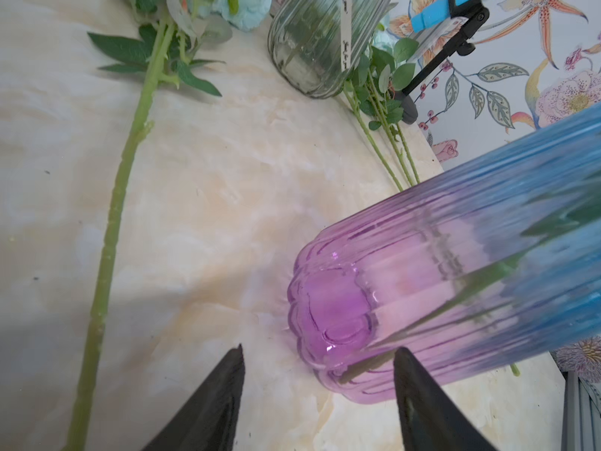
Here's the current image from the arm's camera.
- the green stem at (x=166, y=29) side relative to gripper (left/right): left
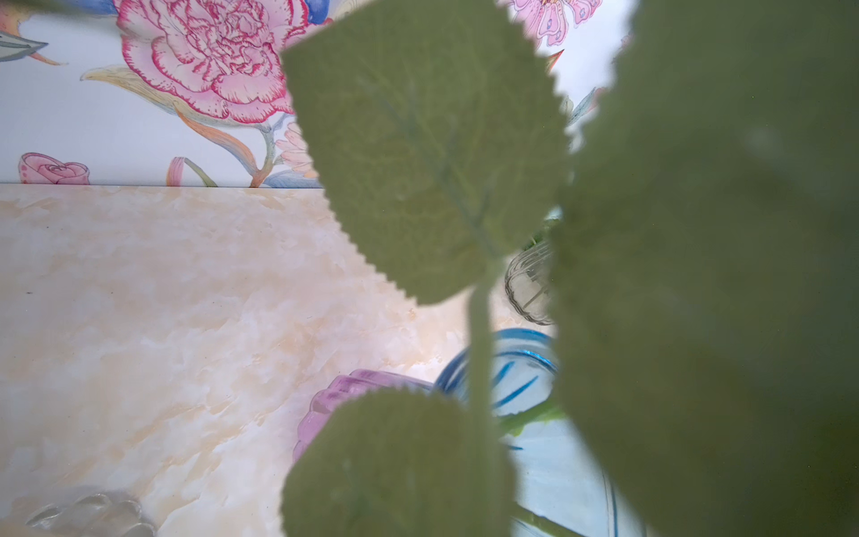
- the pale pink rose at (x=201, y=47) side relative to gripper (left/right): left
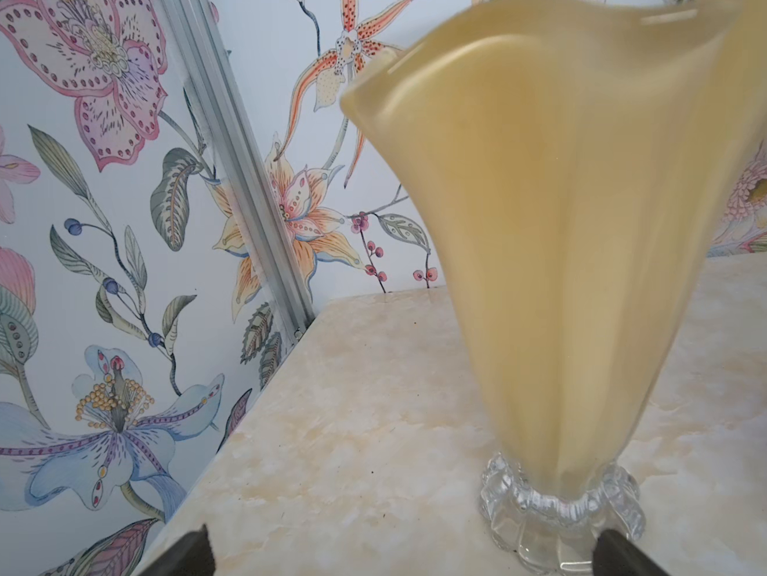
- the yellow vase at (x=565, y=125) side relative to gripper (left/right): right
